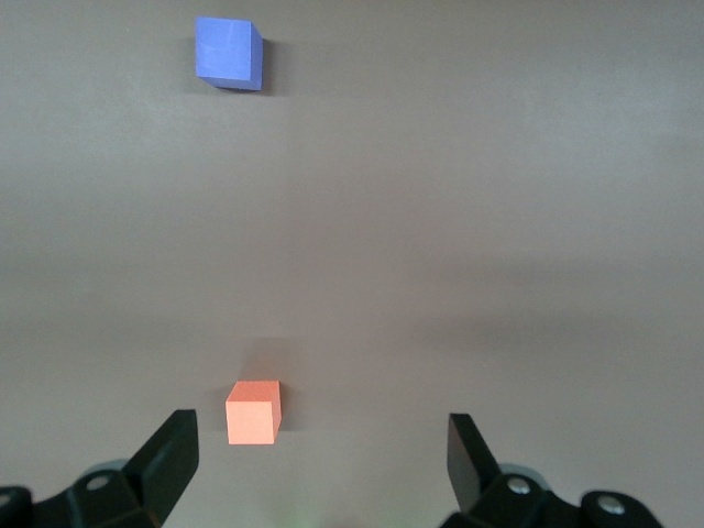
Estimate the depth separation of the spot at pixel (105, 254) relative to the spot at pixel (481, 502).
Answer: That's about 0.460 m.
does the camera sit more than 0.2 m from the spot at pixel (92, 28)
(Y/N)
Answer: Y
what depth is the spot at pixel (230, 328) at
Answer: That's 0.590 m.
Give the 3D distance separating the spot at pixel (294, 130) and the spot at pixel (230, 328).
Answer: My estimate is 0.280 m.
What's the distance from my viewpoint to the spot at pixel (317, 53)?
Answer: Looks like 0.513 m.
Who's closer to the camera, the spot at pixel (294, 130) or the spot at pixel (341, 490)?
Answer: The spot at pixel (294, 130) sits closer.
